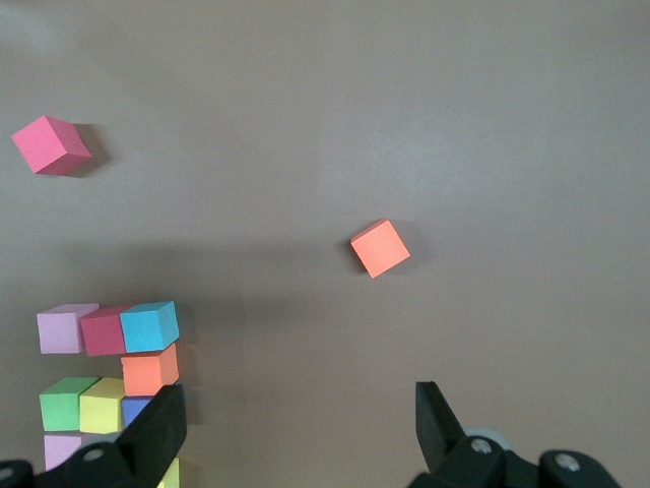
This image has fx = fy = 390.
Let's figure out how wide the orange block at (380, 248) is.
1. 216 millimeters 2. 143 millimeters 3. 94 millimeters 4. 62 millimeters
4
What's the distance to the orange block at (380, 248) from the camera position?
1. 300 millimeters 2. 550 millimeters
2
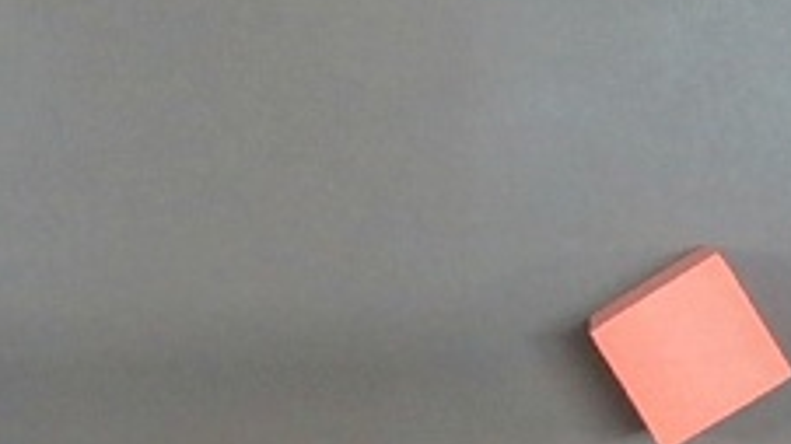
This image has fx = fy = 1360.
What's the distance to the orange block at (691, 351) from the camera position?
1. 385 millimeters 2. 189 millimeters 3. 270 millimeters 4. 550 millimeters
4
